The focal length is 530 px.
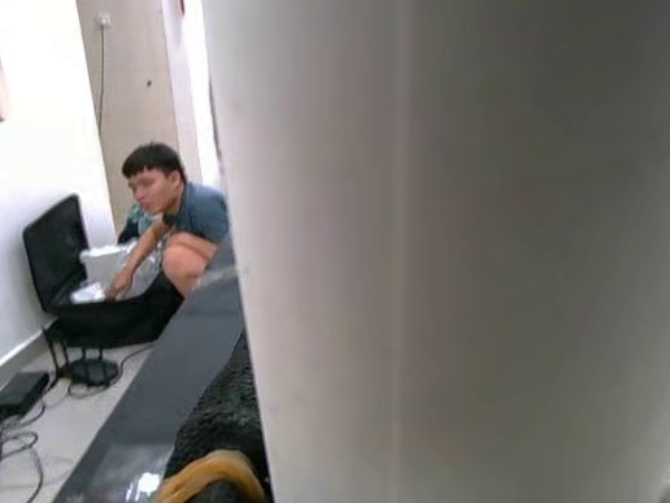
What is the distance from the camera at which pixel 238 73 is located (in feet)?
0.182

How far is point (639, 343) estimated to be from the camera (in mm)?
52

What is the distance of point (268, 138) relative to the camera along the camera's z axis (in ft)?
0.181

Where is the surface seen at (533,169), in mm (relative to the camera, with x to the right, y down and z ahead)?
(19, -8, 49)

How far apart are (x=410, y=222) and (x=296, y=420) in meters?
0.028

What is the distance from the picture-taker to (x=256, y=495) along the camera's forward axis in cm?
7.0

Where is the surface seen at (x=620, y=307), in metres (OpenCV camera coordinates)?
(0.029, 0.006, 0.051)

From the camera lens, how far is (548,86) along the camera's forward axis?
47 millimetres

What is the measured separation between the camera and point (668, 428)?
5.8 cm

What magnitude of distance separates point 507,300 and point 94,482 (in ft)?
1.151

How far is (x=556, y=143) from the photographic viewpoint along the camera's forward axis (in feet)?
0.158

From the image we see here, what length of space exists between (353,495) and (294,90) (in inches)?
1.81

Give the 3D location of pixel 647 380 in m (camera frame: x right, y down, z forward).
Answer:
(0.033, 0.014, 0.054)

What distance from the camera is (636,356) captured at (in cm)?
5.3

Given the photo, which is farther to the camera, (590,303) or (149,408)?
(149,408)

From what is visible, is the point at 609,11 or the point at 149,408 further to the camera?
the point at 149,408

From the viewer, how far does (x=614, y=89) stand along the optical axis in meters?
0.047

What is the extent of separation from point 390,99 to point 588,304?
0.028m

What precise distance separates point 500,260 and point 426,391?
16mm
